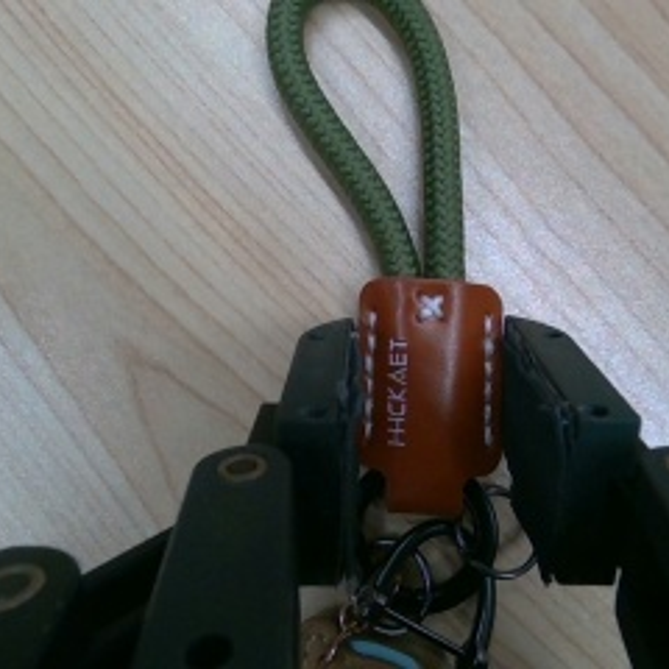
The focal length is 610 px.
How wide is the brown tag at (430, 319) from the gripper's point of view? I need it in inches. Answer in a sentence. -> The true width of the brown tag at (430, 319) is 0.8 inches.
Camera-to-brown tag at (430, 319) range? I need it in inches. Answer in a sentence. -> Relative to the camera, the brown tag at (430, 319) sits at a depth of 3.4 inches.
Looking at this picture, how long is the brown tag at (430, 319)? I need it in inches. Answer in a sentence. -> The object referred to as the brown tag at (430, 319) is roughly 1.3 inches long.
